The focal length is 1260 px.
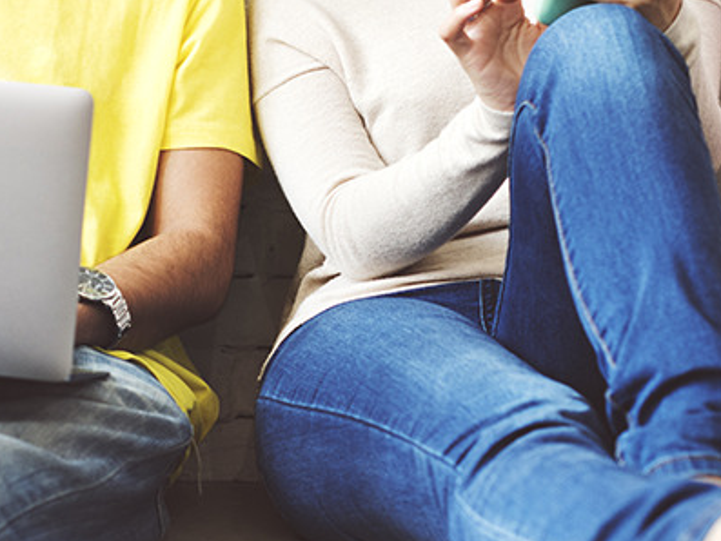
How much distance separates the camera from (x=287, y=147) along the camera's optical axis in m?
1.48

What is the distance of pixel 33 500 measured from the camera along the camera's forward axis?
40.5 inches

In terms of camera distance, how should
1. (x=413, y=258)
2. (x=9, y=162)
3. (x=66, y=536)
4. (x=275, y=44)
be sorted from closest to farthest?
1. (x=9, y=162)
2. (x=66, y=536)
3. (x=413, y=258)
4. (x=275, y=44)

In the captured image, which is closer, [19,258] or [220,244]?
[19,258]

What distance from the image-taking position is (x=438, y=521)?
1.07 meters

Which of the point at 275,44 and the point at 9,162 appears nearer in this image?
the point at 9,162

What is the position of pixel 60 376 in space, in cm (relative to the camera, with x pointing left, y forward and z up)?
(24, 100, -9)

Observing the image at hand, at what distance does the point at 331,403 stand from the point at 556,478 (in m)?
0.35

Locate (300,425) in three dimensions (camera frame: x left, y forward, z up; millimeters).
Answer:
(59, 1228, -151)

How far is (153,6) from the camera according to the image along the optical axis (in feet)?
4.95

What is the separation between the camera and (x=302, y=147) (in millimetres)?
1463

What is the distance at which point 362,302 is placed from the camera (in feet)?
4.27

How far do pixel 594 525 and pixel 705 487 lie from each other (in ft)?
0.24

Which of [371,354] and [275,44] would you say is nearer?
[371,354]

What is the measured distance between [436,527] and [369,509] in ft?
0.34

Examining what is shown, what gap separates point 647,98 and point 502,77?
219 mm

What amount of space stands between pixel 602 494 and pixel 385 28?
842 mm

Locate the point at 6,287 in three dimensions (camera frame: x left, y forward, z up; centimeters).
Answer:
(27, 95, -1)

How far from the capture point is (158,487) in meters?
1.27

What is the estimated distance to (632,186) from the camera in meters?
0.98

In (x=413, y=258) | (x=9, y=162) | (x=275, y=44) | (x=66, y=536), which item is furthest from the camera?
(x=275, y=44)

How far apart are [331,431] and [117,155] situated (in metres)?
0.48

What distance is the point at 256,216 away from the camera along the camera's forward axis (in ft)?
5.61
